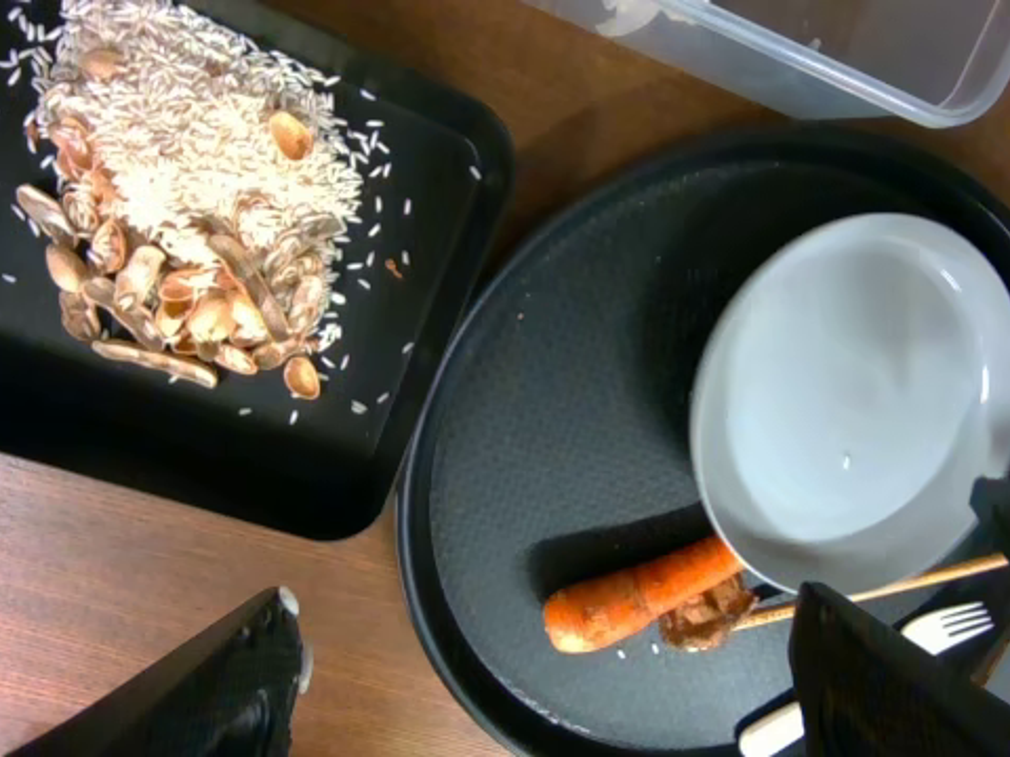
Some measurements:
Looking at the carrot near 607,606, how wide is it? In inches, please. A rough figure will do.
1 in.
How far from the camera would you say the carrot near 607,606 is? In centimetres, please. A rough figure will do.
33 cm.
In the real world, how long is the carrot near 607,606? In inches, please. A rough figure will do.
4 in.
